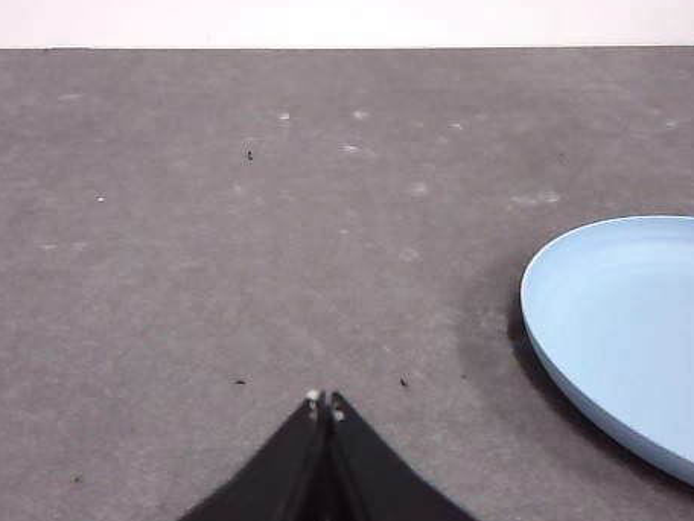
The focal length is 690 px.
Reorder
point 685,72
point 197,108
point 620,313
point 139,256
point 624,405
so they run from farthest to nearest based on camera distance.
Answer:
point 685,72
point 197,108
point 139,256
point 620,313
point 624,405

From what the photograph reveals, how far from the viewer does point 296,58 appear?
2.370ft

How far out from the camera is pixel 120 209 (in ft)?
1.42

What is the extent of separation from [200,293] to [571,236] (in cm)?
19.9

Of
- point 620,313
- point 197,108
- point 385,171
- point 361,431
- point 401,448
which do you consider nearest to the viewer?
point 361,431

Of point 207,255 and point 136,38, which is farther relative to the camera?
point 136,38

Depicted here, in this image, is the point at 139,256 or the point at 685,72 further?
the point at 685,72

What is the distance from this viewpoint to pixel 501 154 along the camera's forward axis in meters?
0.53

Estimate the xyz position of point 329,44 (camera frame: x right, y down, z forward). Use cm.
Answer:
(-1.9, -23.5, 75.9)

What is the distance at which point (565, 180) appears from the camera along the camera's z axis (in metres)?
0.50

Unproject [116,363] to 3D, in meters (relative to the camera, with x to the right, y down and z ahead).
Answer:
(-0.106, 0.047, 0.313)

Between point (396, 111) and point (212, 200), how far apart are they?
0.22m

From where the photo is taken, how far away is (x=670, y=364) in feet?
1.06

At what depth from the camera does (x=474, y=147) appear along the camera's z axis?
543 mm

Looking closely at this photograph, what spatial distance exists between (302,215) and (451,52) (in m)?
0.40

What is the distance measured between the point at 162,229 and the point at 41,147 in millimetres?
164

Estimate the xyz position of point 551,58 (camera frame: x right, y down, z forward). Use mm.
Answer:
(215, -212, 743)

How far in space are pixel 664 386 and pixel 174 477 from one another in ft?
0.70

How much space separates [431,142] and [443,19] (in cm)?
27.4

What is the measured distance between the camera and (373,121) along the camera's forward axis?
0.58 meters

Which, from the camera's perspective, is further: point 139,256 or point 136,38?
point 136,38

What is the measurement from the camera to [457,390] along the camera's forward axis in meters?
0.31

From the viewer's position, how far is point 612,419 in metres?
0.27
